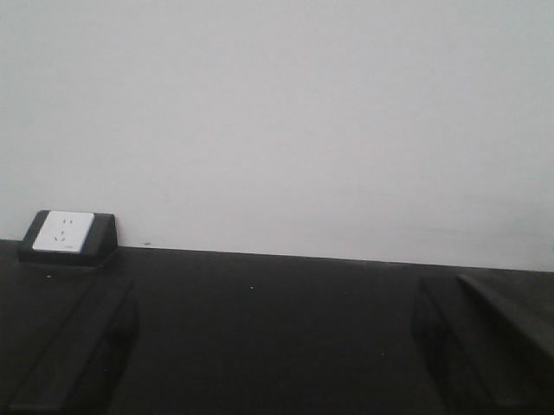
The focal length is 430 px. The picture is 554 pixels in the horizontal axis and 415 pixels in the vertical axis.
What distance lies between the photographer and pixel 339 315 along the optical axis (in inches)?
26.28

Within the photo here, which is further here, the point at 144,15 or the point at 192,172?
the point at 192,172

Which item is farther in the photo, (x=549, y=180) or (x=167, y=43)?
(x=549, y=180)

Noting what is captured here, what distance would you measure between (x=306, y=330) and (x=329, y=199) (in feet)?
0.914

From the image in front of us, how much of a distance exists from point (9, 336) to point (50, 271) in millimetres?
190

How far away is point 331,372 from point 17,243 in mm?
674

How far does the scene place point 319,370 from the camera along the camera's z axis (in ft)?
1.800

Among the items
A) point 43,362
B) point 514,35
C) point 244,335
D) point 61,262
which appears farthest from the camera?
point 61,262

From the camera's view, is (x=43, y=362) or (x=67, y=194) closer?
(x=43, y=362)

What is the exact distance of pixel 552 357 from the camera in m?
0.072

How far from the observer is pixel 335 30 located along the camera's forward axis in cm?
72.1

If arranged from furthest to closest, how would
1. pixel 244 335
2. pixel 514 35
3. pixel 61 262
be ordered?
pixel 61 262 > pixel 514 35 > pixel 244 335

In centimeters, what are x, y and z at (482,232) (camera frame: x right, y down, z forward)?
(39.8, 7.5, 83.4)

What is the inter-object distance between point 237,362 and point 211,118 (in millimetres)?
424

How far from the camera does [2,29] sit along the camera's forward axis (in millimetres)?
742

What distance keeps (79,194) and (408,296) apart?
640 mm

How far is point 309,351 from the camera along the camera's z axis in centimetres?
58.2

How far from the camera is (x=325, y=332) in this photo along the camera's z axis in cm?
62.6

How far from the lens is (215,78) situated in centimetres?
75.4

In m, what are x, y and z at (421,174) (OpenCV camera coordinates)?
(0.268, -0.036, 0.798)

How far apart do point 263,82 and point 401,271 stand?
43.5cm

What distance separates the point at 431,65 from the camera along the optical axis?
733 mm

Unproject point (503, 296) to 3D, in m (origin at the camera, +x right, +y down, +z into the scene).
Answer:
(0.052, 0.024, 0.099)
